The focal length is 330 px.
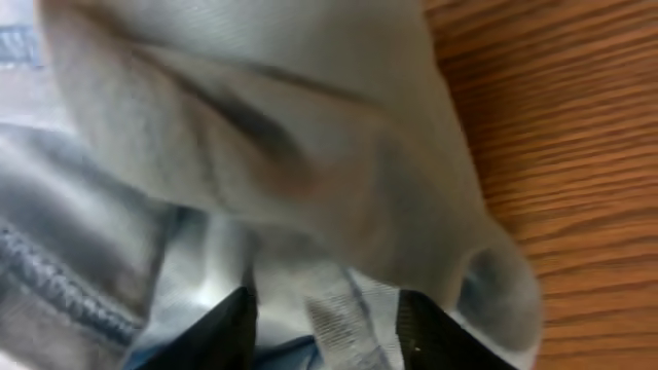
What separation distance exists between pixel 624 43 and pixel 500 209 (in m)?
0.051

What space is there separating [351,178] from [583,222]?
0.074 m

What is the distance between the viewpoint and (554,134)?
0.297 ft

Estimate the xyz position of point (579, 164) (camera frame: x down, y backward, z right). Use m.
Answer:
(-0.005, -0.093, 0.071)

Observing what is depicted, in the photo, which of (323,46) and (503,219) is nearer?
(323,46)

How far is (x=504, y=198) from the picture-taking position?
0.101 m

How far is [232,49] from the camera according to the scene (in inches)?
3.09

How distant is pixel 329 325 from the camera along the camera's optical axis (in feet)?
0.352

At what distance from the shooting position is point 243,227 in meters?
0.097

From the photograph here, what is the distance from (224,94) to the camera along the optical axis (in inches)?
3.09

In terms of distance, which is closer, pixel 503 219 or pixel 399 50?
pixel 399 50

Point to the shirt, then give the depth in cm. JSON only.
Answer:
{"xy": [288, 122], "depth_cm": 8.1}

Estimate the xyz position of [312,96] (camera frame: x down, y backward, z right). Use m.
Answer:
(-0.021, -0.081, -0.003)

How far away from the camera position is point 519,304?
0.338 feet

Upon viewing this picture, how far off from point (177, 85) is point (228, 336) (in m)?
0.057

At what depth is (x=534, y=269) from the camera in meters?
0.109

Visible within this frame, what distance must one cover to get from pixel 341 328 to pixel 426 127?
6.9 centimetres
